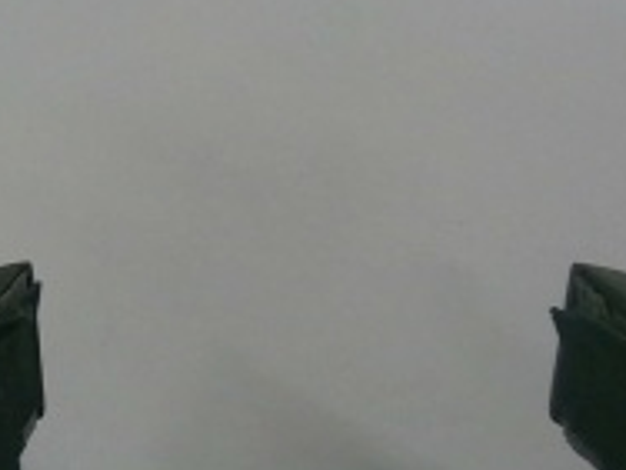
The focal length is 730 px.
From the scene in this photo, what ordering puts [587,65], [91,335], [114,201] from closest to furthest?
1. [91,335]
2. [114,201]
3. [587,65]

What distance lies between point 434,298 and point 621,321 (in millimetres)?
69

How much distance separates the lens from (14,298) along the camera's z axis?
0.085 metres

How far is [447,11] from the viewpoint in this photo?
0.213 meters

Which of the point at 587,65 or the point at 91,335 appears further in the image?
the point at 587,65

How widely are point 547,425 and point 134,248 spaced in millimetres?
90

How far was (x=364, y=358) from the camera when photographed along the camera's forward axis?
145 mm

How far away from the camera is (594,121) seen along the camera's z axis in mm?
192

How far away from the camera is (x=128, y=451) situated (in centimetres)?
12.8

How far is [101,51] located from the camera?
0.190m

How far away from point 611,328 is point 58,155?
0.127m

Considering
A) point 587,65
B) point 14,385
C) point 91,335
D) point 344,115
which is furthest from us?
point 587,65

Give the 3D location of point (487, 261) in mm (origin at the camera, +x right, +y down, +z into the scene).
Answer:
(37, 6, 162)

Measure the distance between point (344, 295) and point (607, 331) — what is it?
7.1 cm

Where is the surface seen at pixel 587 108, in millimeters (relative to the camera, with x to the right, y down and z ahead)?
(69, -32, 195)

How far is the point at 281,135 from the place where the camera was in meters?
0.178

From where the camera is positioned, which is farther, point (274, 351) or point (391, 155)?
point (391, 155)

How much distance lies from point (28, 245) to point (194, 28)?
0.264ft

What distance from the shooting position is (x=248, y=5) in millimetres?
207

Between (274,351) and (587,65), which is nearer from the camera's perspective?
(274,351)

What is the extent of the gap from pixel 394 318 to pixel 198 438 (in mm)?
47

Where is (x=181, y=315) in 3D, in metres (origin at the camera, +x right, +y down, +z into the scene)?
(-0.027, 0.016, 0.146)

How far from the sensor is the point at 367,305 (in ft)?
0.500
